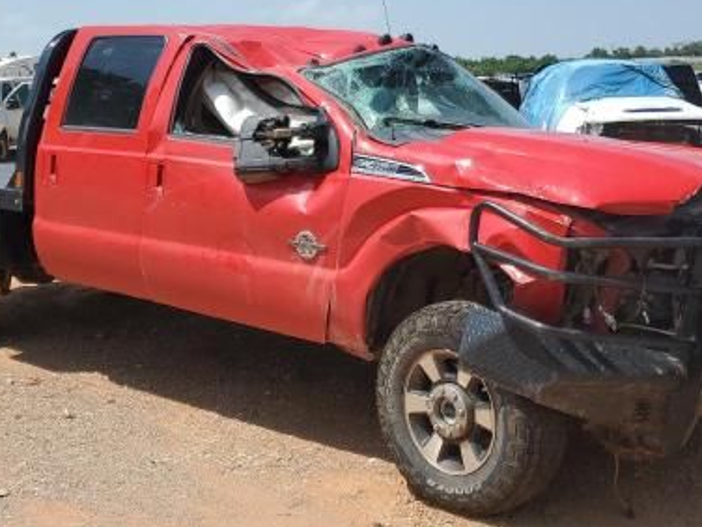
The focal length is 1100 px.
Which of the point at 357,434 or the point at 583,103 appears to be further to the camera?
the point at 583,103

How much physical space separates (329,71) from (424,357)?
1.58 m

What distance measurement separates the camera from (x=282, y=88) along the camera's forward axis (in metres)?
5.32

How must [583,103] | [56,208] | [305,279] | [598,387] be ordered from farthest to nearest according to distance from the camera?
[583,103] > [56,208] > [305,279] > [598,387]

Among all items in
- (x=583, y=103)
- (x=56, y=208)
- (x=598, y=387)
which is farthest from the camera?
(x=583, y=103)

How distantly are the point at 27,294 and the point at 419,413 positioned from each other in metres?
5.00

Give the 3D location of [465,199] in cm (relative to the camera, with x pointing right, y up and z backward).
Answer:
(45, 25, -428)

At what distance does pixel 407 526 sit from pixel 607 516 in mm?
780

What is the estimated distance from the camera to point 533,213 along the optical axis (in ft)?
13.3

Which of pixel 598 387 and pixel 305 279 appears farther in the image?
pixel 305 279

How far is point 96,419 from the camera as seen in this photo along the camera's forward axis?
18.4 ft

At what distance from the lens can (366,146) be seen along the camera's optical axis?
4.66 metres

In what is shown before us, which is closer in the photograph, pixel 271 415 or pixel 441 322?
pixel 441 322

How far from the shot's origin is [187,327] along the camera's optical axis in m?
7.23

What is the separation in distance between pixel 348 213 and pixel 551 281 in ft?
3.53

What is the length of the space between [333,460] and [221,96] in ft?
6.21

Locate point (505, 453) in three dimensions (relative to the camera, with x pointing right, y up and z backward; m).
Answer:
(0.57, -0.70, -4.08)

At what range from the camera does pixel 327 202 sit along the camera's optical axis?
4744 mm

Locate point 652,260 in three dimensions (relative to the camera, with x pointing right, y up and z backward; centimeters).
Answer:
(109, 1, -397)

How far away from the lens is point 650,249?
3.80 meters

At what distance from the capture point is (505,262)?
3.94m

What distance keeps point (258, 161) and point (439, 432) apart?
149 centimetres

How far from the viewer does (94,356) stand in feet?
22.4
